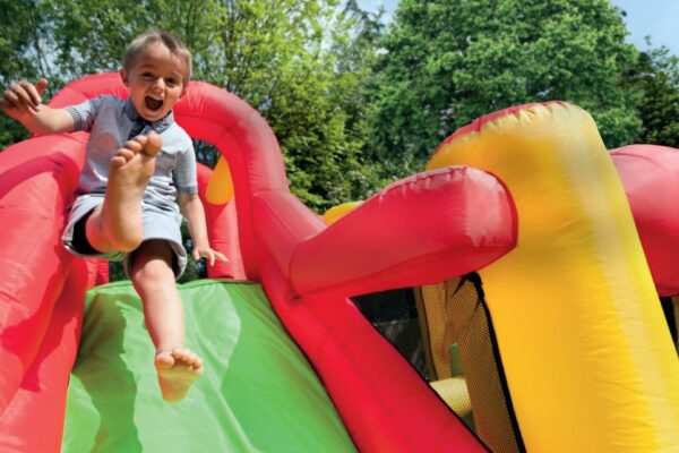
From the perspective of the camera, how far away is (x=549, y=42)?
11.7 metres

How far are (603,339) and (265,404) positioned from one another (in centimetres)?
95

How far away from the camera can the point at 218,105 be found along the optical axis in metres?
2.84

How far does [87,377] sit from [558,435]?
4.23ft

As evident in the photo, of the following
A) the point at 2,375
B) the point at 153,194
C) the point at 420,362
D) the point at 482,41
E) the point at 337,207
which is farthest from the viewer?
the point at 482,41

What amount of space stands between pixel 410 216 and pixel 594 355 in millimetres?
557

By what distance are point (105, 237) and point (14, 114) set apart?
0.44 meters

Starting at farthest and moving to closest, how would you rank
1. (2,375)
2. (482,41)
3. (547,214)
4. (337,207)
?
1. (482,41)
2. (337,207)
3. (547,214)
4. (2,375)

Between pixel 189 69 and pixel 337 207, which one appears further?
pixel 337 207

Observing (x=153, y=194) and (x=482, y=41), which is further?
(x=482, y=41)

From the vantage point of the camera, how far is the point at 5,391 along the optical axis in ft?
3.93

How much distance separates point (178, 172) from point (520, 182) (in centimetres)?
109

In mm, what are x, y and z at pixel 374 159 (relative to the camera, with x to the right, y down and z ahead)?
(828, -1616, 13453)

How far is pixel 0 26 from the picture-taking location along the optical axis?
855 cm

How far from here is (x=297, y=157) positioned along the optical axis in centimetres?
965

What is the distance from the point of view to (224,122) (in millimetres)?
2814

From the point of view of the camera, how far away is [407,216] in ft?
4.96

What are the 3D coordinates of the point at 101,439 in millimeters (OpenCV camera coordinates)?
(-592, 530, 1393)

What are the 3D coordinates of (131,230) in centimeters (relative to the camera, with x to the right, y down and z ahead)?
(-47, 1, 128)

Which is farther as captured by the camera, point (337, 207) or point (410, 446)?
point (337, 207)

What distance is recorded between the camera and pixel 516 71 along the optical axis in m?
11.8

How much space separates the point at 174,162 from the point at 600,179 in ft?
4.18

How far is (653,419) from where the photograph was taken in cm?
127
